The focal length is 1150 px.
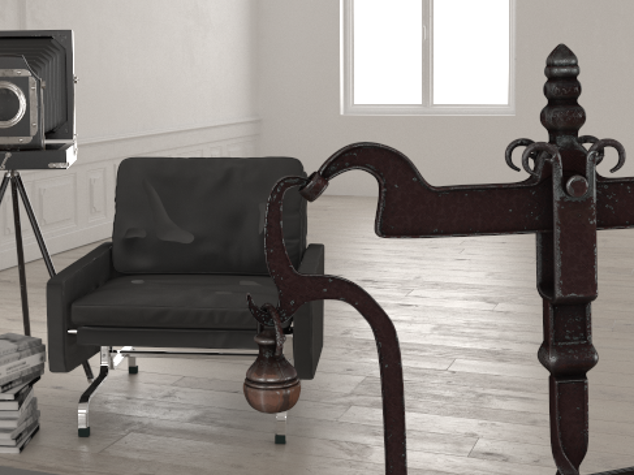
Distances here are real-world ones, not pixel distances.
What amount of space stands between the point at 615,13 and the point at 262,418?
24.7ft

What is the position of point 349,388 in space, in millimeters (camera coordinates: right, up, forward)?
(130, -627, 4907)

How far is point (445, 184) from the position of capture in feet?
37.9

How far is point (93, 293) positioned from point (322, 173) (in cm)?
364

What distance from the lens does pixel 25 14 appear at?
25.0 feet

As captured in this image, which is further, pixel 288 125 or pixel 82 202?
pixel 288 125

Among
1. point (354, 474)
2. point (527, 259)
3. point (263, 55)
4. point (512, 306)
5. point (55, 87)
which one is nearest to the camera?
point (354, 474)

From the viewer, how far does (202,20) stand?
1055cm

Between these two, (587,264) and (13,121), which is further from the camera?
(13,121)

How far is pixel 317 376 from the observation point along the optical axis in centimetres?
508

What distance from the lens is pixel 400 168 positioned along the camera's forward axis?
74cm

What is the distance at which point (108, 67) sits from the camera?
8.86m

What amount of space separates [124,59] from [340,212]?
2.55m

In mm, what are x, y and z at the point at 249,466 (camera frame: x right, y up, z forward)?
(-233, -773, 3962)

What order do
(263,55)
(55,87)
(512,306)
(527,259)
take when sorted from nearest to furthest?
1. (55,87)
2. (512,306)
3. (527,259)
4. (263,55)

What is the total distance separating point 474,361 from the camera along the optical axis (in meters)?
5.37

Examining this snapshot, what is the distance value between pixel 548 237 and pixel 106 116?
328 inches

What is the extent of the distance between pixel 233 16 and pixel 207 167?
21.9ft

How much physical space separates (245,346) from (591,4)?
7.77 m

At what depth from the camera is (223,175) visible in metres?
4.84

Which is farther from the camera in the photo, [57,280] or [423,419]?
[423,419]

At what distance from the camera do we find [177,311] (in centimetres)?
409

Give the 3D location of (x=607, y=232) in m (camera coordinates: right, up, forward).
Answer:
(2.26, 0.05, 9.32)
